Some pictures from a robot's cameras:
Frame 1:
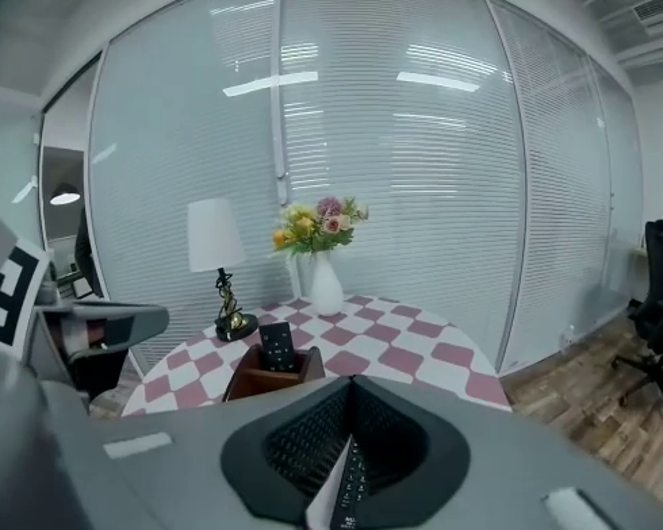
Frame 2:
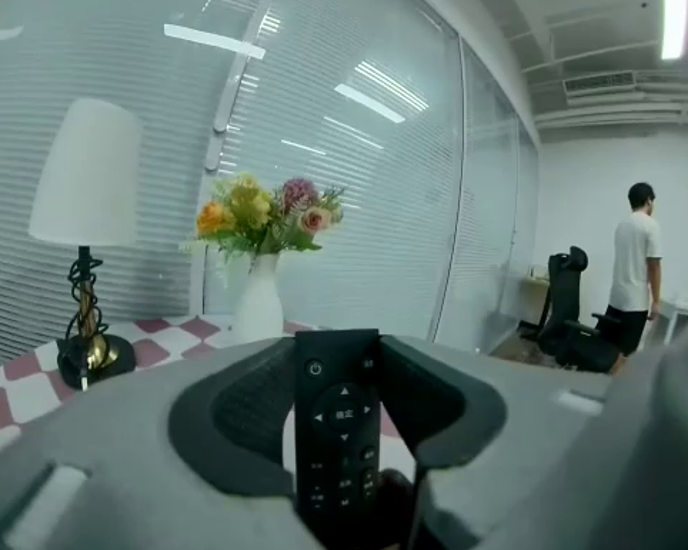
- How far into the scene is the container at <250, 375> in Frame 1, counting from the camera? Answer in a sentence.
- The depth is 24.4 cm.
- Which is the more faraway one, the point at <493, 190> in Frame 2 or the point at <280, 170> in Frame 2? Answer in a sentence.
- The point at <493, 190> in Frame 2, it's more distant.
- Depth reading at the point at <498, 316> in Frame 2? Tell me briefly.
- Depth: 181.3 cm.
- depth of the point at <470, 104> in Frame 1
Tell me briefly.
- Maybe 62.5 cm.
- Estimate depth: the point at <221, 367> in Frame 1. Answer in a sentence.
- I'd say 42.1 cm.
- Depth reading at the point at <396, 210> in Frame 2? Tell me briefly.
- Maybe 77.6 cm.
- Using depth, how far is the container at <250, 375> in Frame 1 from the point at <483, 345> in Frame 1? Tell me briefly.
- Roughly 118.2 cm in a straight line.
